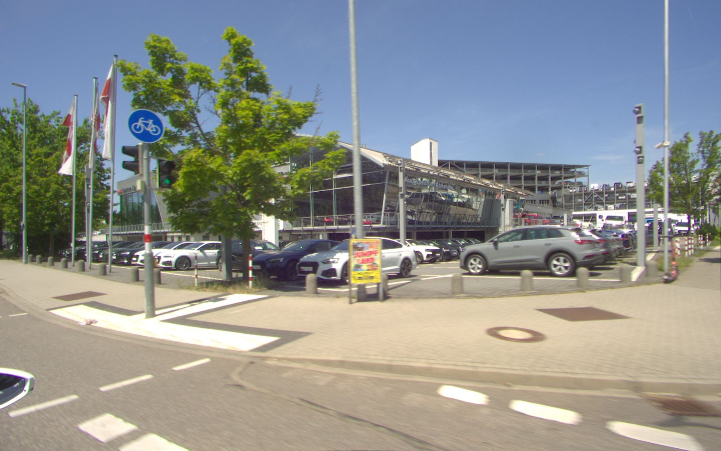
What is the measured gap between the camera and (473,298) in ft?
25.5

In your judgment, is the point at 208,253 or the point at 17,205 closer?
the point at 208,253

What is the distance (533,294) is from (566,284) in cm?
244

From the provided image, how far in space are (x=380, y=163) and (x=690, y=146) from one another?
19.0m

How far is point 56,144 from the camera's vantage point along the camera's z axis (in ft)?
95.8

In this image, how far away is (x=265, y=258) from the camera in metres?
12.2

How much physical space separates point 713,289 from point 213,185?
12.4 m

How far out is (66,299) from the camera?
9.15 metres

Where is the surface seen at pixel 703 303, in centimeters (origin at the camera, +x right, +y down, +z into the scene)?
(683, 135, 734)

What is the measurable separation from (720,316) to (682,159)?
1954 centimetres

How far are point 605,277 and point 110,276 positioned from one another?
17.0 meters

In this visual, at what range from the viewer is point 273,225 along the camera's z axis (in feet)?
64.9

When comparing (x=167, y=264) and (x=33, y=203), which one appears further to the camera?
(x=33, y=203)

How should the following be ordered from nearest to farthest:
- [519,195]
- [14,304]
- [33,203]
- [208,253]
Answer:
[14,304]
[208,253]
[33,203]
[519,195]

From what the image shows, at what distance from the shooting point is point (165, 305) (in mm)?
7910

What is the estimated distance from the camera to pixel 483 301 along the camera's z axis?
7.52 meters

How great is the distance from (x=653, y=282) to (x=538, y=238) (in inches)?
161

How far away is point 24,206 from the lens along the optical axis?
23238 mm

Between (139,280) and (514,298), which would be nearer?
(514,298)

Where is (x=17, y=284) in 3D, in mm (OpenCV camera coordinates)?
(-11186, 1636, 12007)

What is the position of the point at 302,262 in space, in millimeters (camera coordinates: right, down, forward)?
(-1704, 843, 10812)

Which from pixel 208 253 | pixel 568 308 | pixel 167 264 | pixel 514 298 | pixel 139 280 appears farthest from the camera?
pixel 208 253

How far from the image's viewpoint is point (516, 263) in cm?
1224
